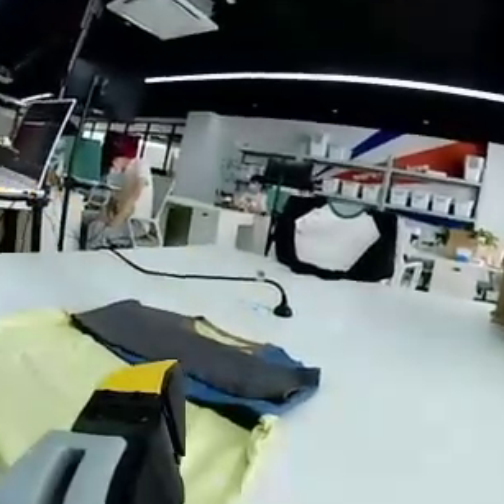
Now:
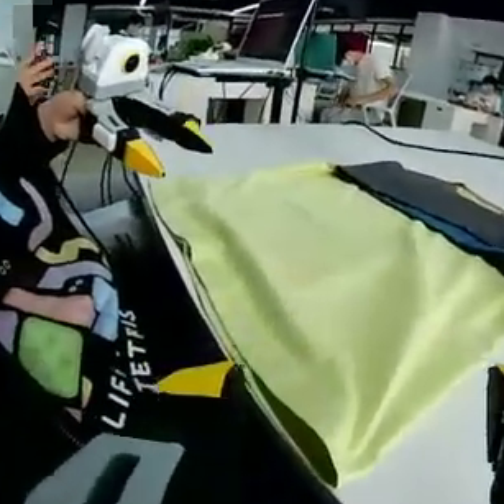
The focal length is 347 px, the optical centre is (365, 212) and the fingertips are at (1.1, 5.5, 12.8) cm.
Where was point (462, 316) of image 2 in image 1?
[191, 478]
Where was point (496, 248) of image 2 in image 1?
[225, 398]
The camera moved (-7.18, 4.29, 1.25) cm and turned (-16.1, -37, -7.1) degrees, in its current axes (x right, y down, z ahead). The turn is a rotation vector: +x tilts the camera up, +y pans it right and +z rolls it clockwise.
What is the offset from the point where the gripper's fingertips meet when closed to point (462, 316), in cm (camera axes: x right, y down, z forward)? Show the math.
Same point in image 1: (191, 478)
Lens distortion: too large to triangulate
Depth by eye ≈ 22.5 cm
Right of the camera ≈ 6.7 cm
Down from the camera ≈ 7.1 cm
From the fingertips = (right, down, depth) - fingertips = (6.7, 7.1, 22.5) - (1.1, 5.5, 12.8) = (5.6, 1.6, 9.7) cm
Between the fingers? no
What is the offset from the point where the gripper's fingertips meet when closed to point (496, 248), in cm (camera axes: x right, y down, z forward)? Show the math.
Same point in image 1: (225, 398)
Lens distortion: too large to triangulate
Depth by eye ≈ 32.7 cm
Right of the camera ≈ 13.1 cm
Down from the camera ≈ 3.6 cm
From the fingertips = (right, down, depth) - fingertips = (13.1, 3.6, 32.7) - (1.1, 5.5, 12.8) = (12.0, -1.9, 19.9) cm
Between the fingers? no
